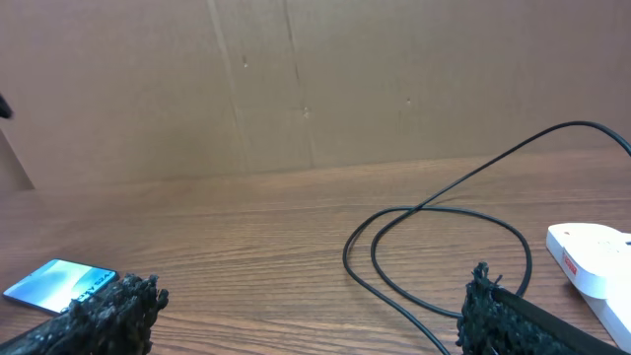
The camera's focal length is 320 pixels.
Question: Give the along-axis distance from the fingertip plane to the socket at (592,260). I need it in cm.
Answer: about 13.8 cm

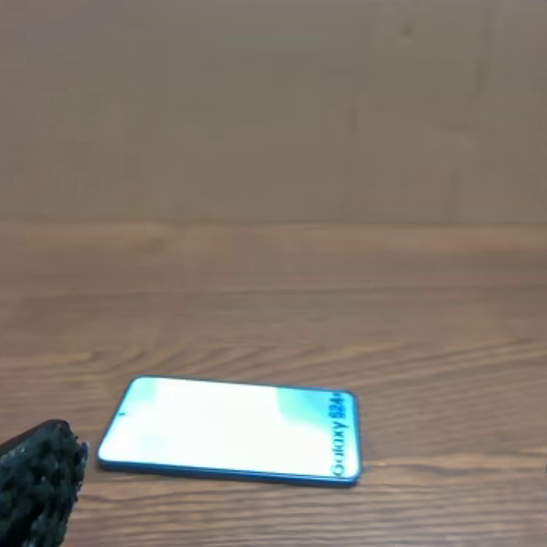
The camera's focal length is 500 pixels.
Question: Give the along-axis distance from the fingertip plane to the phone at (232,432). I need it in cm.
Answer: about 16.8 cm

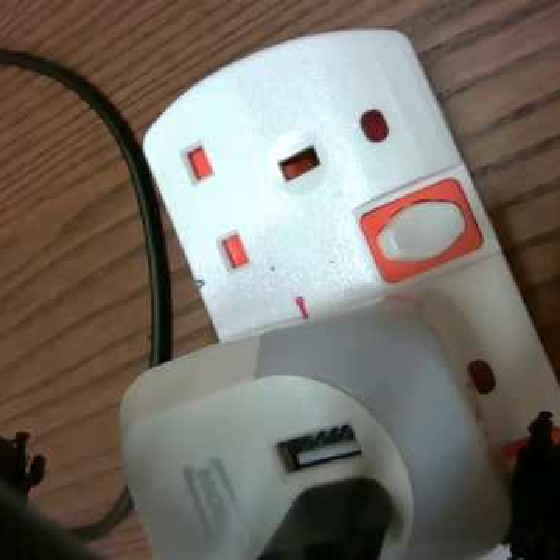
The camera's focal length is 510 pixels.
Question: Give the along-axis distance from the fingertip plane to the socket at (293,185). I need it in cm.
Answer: about 3.5 cm

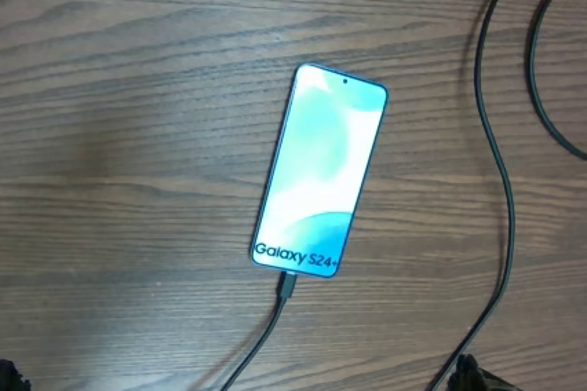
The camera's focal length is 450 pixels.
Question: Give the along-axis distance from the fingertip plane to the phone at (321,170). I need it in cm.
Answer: about 26.3 cm

